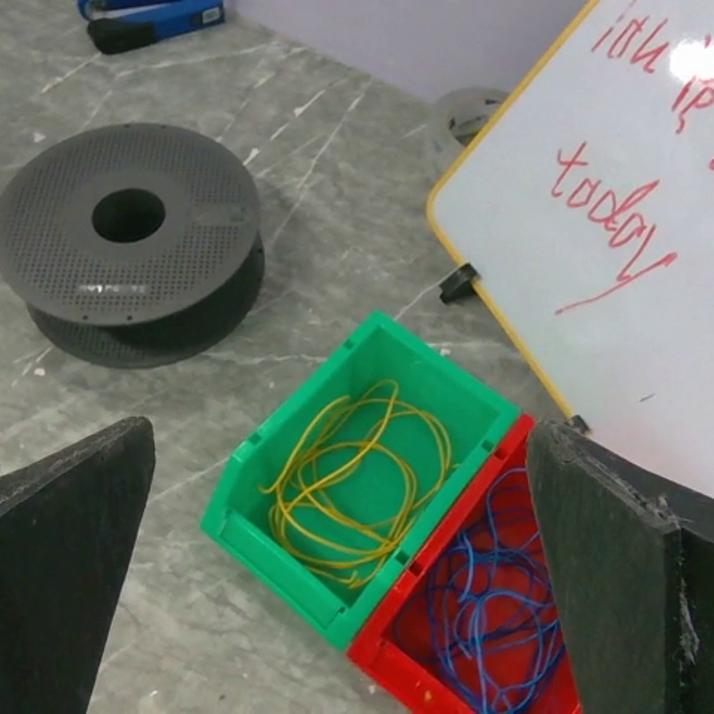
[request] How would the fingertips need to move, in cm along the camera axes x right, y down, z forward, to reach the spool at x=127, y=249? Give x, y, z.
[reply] (-16.9, -9.6, 32.7)
